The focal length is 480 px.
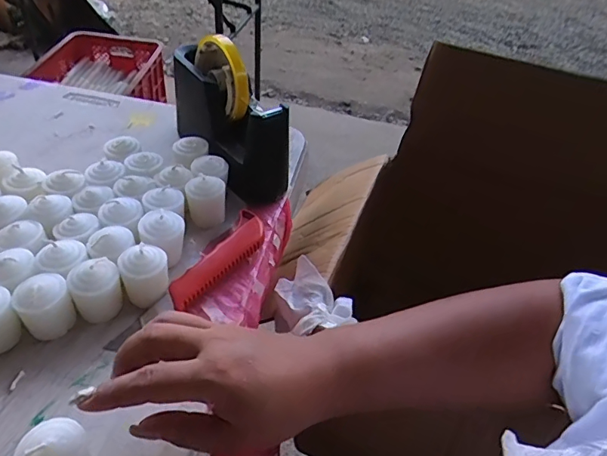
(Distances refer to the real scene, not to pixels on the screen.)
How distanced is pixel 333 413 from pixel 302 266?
202 millimetres

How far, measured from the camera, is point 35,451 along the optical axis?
26.4cm

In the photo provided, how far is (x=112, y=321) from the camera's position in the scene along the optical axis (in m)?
0.389

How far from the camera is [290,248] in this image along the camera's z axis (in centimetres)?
62.5

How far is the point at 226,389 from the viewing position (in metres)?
0.264

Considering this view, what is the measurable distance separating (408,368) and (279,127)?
0.269 m

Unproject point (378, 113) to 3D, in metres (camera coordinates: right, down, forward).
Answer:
(0.368, -0.561, 2.351)

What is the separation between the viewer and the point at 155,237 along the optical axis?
0.410 meters

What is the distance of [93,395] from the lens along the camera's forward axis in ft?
0.870

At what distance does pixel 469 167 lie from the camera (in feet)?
2.333

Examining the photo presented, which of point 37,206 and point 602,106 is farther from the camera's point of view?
point 602,106

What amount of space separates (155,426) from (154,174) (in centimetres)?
27.0

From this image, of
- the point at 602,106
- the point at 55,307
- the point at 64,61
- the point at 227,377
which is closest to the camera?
the point at 227,377

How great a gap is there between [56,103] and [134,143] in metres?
0.203

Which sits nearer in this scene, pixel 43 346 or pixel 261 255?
pixel 43 346

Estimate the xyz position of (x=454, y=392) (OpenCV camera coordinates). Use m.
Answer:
(0.102, 0.111, 0.324)

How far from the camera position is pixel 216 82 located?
50.2 cm

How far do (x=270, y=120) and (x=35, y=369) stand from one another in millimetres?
290

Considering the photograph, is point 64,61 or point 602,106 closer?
point 602,106

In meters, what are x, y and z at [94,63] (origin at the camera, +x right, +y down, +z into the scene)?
(-0.858, -0.675, 1.972)

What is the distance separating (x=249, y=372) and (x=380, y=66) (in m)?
2.718

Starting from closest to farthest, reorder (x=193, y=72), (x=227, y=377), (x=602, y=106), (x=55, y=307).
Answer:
1. (x=227, y=377)
2. (x=55, y=307)
3. (x=193, y=72)
4. (x=602, y=106)

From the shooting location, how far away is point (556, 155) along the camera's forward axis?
62.6 centimetres
